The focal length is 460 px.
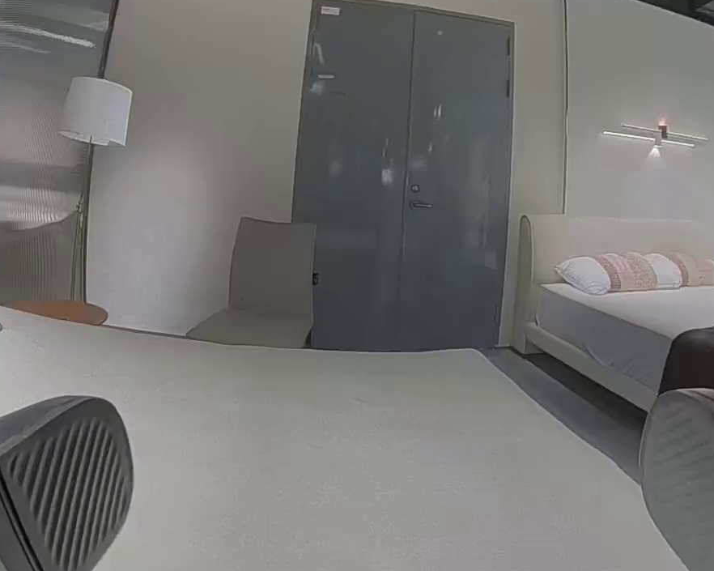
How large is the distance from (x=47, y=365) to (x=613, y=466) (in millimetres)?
1220

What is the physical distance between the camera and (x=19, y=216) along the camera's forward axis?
6.303 ft

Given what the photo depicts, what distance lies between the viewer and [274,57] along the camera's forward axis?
265.3 centimetres

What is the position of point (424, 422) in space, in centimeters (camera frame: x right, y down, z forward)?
(13.6, 29.2, 94.9)

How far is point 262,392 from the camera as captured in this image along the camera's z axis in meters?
1.05

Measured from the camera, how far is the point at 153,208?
2.73 meters

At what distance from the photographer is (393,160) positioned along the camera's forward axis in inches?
112.42

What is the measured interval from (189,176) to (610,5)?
135.12 inches

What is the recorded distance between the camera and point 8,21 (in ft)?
4.83

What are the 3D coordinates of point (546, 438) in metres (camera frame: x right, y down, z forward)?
(0.369, 0.324, 0.859)

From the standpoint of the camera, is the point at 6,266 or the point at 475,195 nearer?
the point at 6,266

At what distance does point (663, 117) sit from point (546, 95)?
3.711 ft

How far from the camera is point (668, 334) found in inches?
64.03

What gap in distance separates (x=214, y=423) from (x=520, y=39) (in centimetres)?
310.6

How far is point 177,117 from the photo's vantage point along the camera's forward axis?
2654 millimetres

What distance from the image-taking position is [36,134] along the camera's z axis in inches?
76.76

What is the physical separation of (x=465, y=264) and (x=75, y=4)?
9.711 ft

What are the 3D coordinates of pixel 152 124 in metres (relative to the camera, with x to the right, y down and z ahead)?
(-1.332, -0.963, 2.642)

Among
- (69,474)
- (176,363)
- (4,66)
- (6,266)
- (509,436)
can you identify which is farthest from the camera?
(6,266)

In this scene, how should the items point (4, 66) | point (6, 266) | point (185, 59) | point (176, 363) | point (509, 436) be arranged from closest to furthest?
point (509, 436), point (176, 363), point (4, 66), point (6, 266), point (185, 59)

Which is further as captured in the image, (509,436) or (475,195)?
(475,195)

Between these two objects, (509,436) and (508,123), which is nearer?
(509,436)

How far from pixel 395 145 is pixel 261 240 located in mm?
1246
